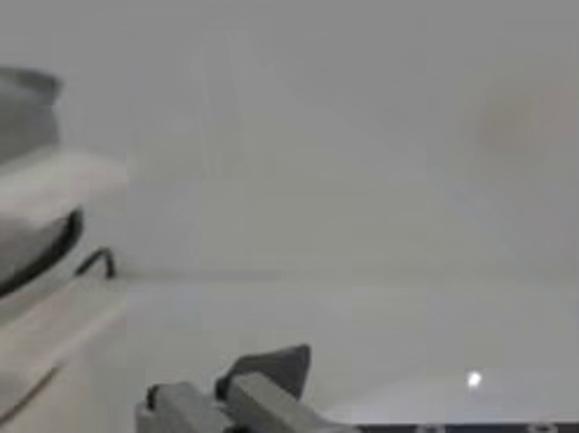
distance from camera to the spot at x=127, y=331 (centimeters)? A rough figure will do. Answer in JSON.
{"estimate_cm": 64}
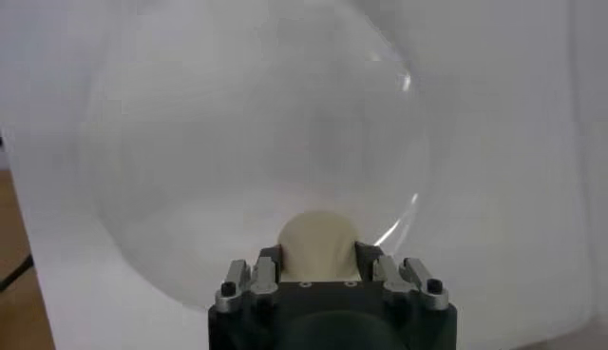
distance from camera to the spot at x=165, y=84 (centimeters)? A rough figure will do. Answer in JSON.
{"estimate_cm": 28}
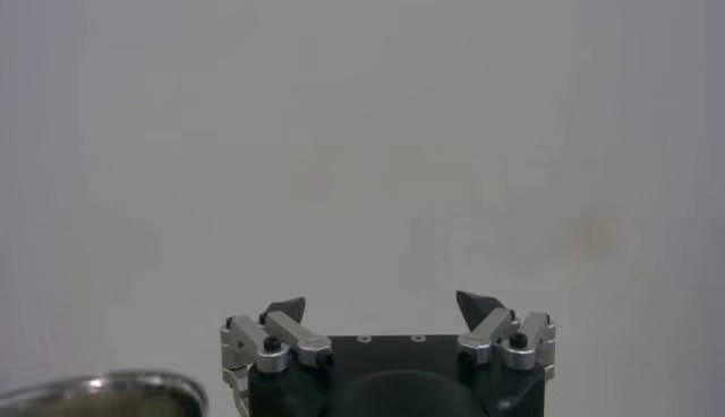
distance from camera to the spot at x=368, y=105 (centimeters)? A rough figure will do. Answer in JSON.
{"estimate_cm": 50}
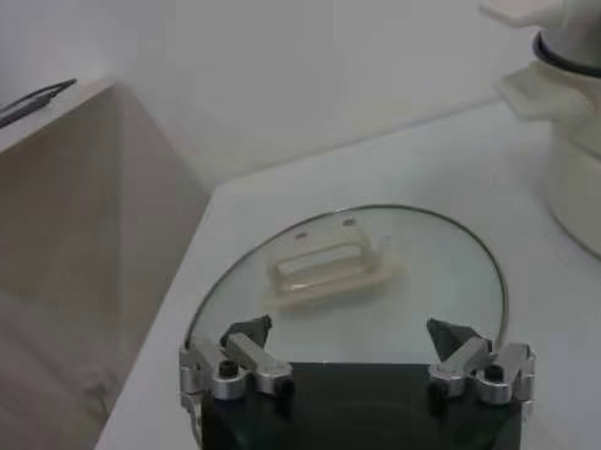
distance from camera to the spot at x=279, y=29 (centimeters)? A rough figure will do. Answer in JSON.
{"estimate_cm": 55}
